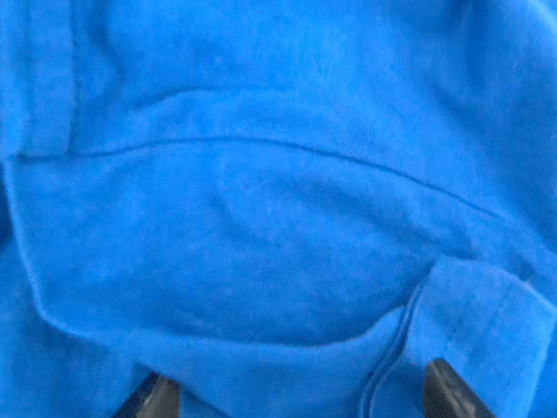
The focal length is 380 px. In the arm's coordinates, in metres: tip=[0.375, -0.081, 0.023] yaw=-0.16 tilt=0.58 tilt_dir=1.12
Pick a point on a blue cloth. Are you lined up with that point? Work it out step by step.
Blue cloth: at (234, 136)
Going straight down, the gripper lands at: (296, 381)
Offset right in the picture ≈ -0.016 m
Offset up in the picture ≈ 0.059 m
Picture right, in the arm's axes = (cos(yaw), sin(yaw)) = (cos(-0.16), sin(-0.16)) = (0.987, -0.159)
Picture up, in the arm's axes = (-sin(yaw), cos(yaw)) = (0.159, 0.987)
Move = offset right · picture right + offset up · picture up = -0.016 · (0.987, -0.159) + 0.059 · (0.159, 0.987) = (-0.006, 0.061) m
New position = tip + move = (0.375, -0.081) + (-0.006, 0.061) = (0.369, -0.020) m
Length of the move = √((-0.006)² + 0.061²) = 0.061 m
Lined up (within 0.02 m)? 0.061 ≥ 0.02, so no
